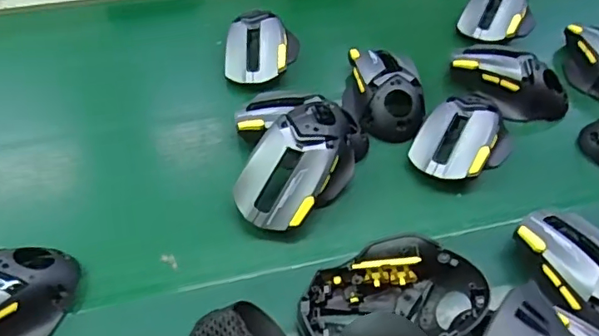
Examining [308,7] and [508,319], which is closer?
[508,319]

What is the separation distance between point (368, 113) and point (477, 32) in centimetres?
17.5

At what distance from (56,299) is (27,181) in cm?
13.3

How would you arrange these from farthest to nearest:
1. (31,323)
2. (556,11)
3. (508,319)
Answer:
(556,11), (31,323), (508,319)

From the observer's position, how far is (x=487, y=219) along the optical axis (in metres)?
0.45

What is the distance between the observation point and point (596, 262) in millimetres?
374

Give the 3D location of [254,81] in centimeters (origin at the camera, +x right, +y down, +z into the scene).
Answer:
(-4.3, -8.3, 53.0)

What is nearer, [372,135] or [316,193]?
[316,193]

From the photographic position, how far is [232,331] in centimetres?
32.3

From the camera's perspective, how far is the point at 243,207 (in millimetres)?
424

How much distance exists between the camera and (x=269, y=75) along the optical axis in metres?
0.53

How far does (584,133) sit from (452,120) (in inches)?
5.12

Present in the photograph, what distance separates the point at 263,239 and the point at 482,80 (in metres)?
0.27

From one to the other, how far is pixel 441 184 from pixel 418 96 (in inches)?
3.53

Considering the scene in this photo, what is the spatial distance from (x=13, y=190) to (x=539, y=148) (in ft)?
1.50

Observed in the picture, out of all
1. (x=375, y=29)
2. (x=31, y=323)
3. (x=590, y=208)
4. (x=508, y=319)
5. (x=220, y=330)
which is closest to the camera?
(x=508, y=319)

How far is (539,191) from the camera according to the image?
459mm

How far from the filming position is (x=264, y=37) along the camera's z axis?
1.793 feet

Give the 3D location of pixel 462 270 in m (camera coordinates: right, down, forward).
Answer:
(0.105, 0.066, 0.356)

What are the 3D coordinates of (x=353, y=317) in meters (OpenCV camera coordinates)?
(0.036, 0.101, 0.372)

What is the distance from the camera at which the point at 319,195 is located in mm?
429

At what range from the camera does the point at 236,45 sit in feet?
1.78
